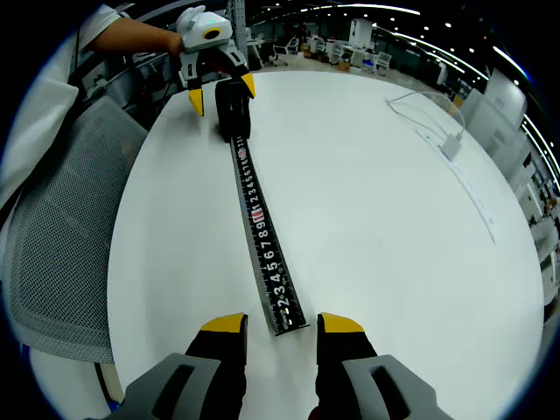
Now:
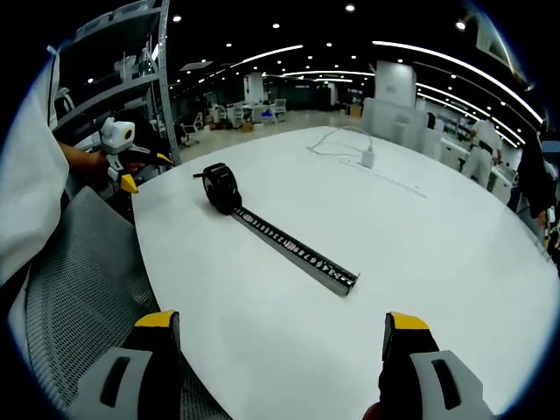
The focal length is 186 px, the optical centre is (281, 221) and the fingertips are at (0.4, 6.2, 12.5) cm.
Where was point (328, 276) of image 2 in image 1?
[270, 293]
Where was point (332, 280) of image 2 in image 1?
[270, 303]
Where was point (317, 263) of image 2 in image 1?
[270, 264]
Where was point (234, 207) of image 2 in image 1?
[239, 136]
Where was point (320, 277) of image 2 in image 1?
[259, 286]
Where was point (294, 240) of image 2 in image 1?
[266, 209]
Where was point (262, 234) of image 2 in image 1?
[239, 182]
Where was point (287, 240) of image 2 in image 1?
[260, 204]
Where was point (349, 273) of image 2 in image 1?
[298, 309]
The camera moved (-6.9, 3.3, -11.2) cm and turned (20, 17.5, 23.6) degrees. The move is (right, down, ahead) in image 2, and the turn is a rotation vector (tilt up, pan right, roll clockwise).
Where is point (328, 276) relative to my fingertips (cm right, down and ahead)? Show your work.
Match in image 1: (270, 293)
Lens distortion: small
Corrected for the turn = (270, 293) rotated by (-20, -17.5, -23.6) degrees = (257, 399)
Disparity in y = 399 - 276 = 123 px
Pixels from centre = 399 - 221 = 178 px
Depth = (focal length * move down - pixels from centre * move ahead) / disparity = (186 * 3.3 - 178 * (-11.2)) / 123 = (613.8 - (-1993.6)) / 123 = 2607.4 / 123 = 21.2 cm
Right of the camera ~ 5.6 cm
Down from the camera ~ 6.5 cm
From the fingertips = (right, down, depth) - fingertips = (5.6, 6.5, 21.2) - (0.4, 6.2, 12.5) = (5.2, 0.3, 8.7) cm
Between the fingers? no
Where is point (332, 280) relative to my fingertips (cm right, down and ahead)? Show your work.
Match in image 1: (270, 303)
Lens distortion: small
Corrected for the turn = (270, 303) rotated by (-20, -17.5, -23.6) degrees = (263, 414)
Disparity in y = 414 - 280 = 134 px
Pixels from centre = 414 - 221 = 193 px
Depth = (focal length * move down - pixels from centre * move ahead) / disparity = (186 * 3.3 - 193 * (-11.2)) / 134 = (613.8 - (-2161.6)) / 134 = 2775.4 / 134 = 20.7 cm
Right of the camera ~ 6.1 cm
Down from the camera ~ 7.0 cm
From the fingertips = (right, down, depth) - fingertips = (6.1, 7.0, 20.7) - (0.4, 6.2, 12.5) = (5.7, 0.8, 8.2) cm
Between the fingers? no
